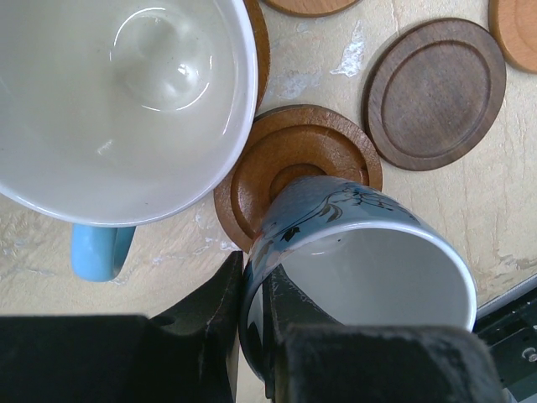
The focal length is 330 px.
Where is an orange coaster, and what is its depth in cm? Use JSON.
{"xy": [299, 140], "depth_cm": 19.7}
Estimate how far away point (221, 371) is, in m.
0.065
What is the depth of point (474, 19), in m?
0.186
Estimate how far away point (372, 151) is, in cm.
20.4
